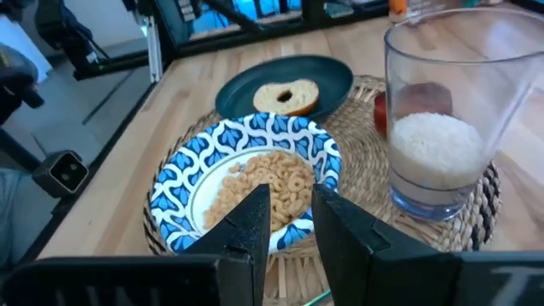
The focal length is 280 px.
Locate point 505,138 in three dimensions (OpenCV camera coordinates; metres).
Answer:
(0.246, -0.014, 0.284)

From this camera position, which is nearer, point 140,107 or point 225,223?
point 225,223

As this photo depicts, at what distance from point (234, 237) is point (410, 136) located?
0.574 ft

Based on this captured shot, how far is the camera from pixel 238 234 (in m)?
0.066

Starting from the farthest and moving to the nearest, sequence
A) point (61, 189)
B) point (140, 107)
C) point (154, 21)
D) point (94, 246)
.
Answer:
1. point (154, 21)
2. point (140, 107)
3. point (61, 189)
4. point (94, 246)

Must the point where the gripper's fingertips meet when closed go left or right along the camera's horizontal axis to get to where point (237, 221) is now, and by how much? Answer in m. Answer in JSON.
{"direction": "left", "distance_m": 0.019}

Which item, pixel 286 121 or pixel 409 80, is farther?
pixel 286 121

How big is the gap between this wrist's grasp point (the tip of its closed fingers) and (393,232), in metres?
0.046

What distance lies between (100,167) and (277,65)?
315 millimetres

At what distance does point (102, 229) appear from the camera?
31.0cm

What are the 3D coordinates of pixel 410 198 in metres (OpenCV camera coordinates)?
(0.115, 0.038, 0.222)

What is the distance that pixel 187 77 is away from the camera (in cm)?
58.7

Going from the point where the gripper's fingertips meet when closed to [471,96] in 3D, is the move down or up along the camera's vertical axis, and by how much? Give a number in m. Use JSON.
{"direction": "up", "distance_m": 0.050}

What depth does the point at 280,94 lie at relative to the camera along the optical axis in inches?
15.56

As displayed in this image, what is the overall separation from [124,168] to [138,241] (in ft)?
0.463

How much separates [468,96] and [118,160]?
0.424 metres

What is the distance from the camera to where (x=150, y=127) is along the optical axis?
1.506 ft

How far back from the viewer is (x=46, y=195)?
37.9cm

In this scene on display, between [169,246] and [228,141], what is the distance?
0.475 feet

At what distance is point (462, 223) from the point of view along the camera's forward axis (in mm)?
223

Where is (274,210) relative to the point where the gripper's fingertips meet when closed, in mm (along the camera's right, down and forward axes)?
(-5, 35, 144)

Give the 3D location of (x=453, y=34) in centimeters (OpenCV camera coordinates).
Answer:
(13.8, -8.8, 20.4)

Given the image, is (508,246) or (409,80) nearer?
(409,80)

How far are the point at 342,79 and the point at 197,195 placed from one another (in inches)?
10.09

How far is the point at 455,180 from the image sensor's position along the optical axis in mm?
196

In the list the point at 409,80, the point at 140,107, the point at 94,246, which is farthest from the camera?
the point at 140,107

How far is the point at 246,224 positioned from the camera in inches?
2.77
